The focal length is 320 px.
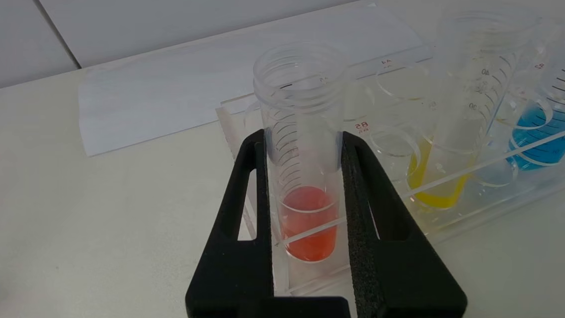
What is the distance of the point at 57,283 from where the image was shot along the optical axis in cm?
19.0

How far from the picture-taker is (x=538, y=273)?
18.8 centimetres

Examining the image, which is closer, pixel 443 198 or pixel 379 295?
pixel 379 295

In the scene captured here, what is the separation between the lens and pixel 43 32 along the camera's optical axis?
0.27 meters

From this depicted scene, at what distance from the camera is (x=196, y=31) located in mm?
316

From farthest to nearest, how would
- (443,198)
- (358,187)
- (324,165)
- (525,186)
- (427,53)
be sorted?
1. (427,53)
2. (525,186)
3. (443,198)
4. (324,165)
5. (358,187)

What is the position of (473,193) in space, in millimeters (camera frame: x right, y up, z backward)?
(128, -23, -217)

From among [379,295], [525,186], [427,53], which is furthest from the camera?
[427,53]

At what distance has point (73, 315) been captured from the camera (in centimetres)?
17.9

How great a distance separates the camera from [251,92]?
0.915 ft

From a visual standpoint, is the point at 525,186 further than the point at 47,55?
No

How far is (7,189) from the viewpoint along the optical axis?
228 millimetres

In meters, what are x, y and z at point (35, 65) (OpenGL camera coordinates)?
(-0.224, 0.084, -0.282)

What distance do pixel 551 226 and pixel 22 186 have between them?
362 millimetres

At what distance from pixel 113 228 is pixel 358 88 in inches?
8.69

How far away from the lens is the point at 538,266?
0.19 meters

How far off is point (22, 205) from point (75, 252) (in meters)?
0.06

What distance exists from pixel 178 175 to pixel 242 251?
0.17m

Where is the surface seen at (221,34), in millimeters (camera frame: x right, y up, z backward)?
(-64, 129, -329)

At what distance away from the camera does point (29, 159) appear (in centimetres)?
24.5

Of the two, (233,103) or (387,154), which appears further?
(233,103)

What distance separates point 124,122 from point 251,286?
238mm

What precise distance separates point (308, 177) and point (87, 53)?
0.910 ft
